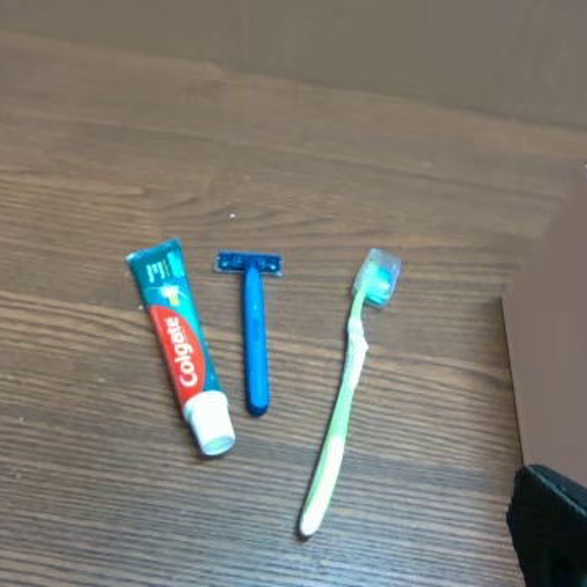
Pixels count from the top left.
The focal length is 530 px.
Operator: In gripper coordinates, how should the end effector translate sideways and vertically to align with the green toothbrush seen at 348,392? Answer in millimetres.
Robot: You'd move 50mm right and 97mm down.
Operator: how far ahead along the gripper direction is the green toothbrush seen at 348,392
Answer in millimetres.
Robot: 158mm ahead.
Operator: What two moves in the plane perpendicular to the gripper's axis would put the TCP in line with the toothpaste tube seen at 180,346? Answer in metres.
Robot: It's 0.037m left and 0.067m down in the gripper's frame.
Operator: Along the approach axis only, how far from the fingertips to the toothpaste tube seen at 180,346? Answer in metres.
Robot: About 0.155m along the axis.
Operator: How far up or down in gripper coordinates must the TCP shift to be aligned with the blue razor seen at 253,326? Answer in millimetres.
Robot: The up/down offset of the blue razor seen at 253,326 from the tool axis, in the tool frame, is 73mm down.
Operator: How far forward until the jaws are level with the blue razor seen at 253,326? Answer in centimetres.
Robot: That'd be 18.5cm.
